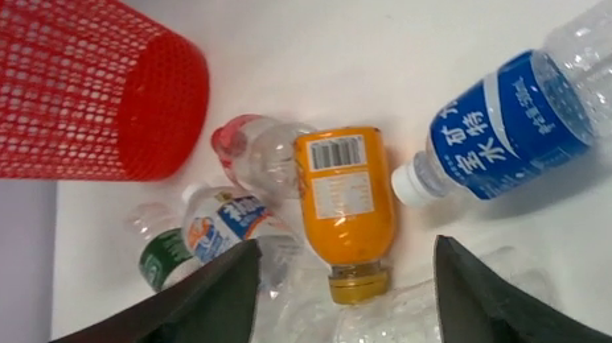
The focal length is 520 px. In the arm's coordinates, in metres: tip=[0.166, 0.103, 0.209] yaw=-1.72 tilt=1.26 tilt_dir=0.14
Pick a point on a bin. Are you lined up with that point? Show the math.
Bin: at (52, 77)
Where the gripper would land, going straight down: (587, 287)
Error right in the picture: about -0.353 m
Error up in the picture: about 0.187 m
Picture right, in the arm's axes = (cos(yaw), sin(yaw)) = (cos(-1.72), sin(-1.72)) = (-0.149, -0.989)
Picture up, in the arm's axes = (-sin(yaw), cos(yaw)) = (0.989, -0.149)
Move = error right * picture right + error up * picture up = -0.353 * (-0.149, -0.989) + 0.187 * (0.989, -0.149) = (0.238, 0.321) m
New position = tip + move = (0.166, 0.103) + (0.238, 0.321) = (0.404, 0.424) m
Distance to move = sqrt(0.238^2 + 0.321^2) = 0.400 m
Lined up (within 0.02 m)? 0.400 >= 0.02, so no
